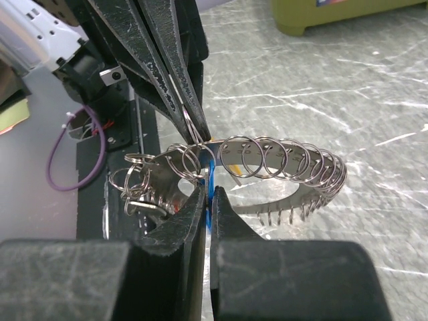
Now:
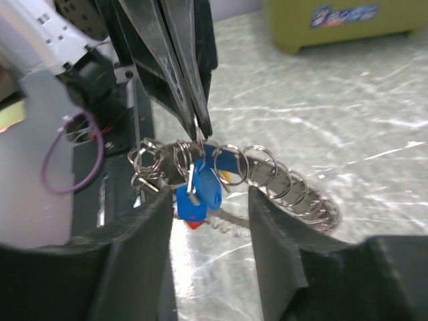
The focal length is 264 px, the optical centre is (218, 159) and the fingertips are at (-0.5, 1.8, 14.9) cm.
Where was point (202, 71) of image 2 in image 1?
[194, 64]
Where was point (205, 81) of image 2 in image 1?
[197, 78]
